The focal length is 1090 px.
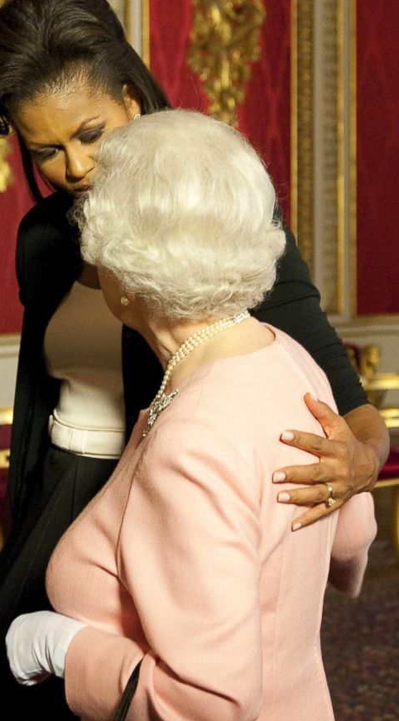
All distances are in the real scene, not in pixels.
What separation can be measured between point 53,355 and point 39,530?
33 centimetres

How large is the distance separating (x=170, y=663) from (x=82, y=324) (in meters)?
0.93

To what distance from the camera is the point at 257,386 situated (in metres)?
1.32

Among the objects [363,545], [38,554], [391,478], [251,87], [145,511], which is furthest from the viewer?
[251,87]

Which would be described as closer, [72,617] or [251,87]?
[72,617]

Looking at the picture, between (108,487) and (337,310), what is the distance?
6.25 metres

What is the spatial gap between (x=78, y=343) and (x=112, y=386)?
10 centimetres

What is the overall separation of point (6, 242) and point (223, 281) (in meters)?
5.10

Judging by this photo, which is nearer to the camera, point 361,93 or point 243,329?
point 243,329

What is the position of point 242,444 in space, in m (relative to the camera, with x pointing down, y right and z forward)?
(0.10, 0.05, 1.25)

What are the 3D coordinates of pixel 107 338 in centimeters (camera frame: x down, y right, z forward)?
(-4, -17, 197)

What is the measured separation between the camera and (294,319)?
1831 millimetres

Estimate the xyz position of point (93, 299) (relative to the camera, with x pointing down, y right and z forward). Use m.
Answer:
(-0.11, -0.20, 2.05)

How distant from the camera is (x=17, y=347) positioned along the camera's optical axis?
6225 millimetres

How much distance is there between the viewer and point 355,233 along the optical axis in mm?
7540

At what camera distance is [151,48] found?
6.68 m

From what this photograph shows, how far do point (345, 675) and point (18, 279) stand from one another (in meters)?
2.01

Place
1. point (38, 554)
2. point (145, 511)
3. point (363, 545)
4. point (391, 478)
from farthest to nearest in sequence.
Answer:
point (391, 478) → point (38, 554) → point (363, 545) → point (145, 511)

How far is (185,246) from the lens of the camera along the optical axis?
1.31m

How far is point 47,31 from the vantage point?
1.86 m

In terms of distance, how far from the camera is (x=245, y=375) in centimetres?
133

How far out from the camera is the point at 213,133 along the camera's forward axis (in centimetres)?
136

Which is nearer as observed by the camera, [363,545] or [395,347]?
[363,545]
